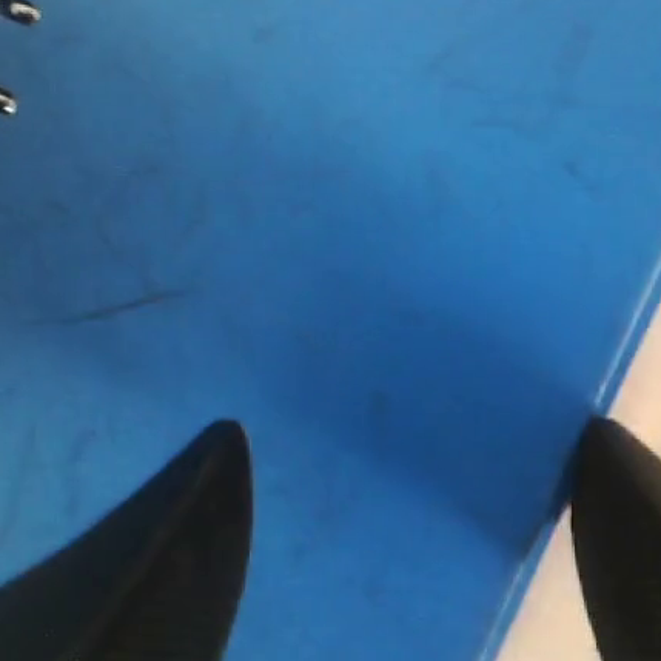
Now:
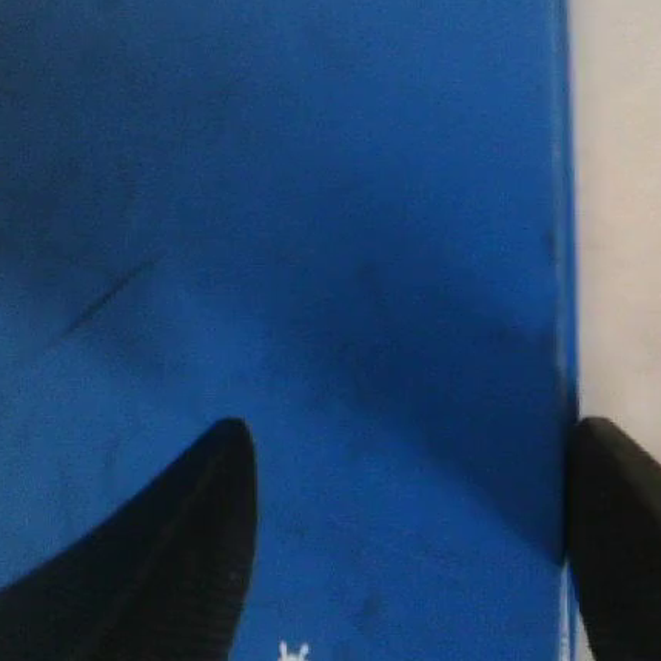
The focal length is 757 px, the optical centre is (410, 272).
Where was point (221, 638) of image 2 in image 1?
on the gripper
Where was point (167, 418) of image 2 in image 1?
[373, 344]
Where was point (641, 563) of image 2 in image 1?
on the gripper
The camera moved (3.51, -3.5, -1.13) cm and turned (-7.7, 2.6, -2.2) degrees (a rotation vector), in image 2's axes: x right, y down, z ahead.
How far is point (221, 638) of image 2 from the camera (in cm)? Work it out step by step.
In image 1: it moves with the camera, so can't triangulate
Depth: about 10.1 cm
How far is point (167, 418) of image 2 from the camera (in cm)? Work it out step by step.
In image 1: (373, 344)
Lens distortion: small
Without the rotation = (373, 344) rotated by (7.7, -2.6, 2.2) degrees = (338, 240)
Shift in y = 240 - 418 = -178 px
Pixels from centre = 240 - 272 = -32 px
Depth = (focal length * move down - pixels from centre * move ahead) / shift = (757 * (-3.5) - (-32) * (-1.13)) / (-178) = (-2649.5 - 36.16) / (-178) = -2685.66 / (-178) = 15.1 cm
